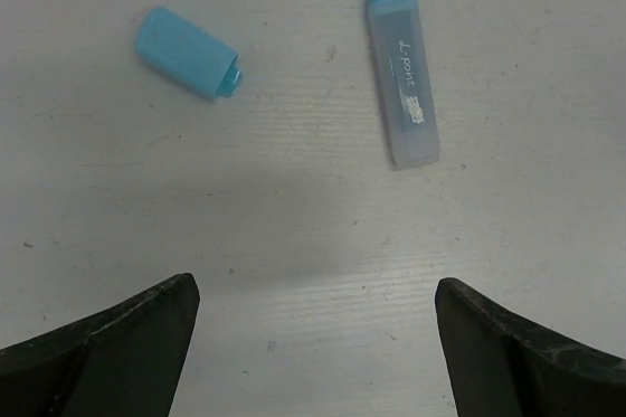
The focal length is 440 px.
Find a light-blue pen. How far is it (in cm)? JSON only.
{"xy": [395, 20], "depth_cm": 20.2}
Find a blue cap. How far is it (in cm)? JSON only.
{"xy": [173, 45], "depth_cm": 18.5}
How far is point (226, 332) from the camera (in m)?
0.226
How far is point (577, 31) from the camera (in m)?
0.229
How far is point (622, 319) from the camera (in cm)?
26.1
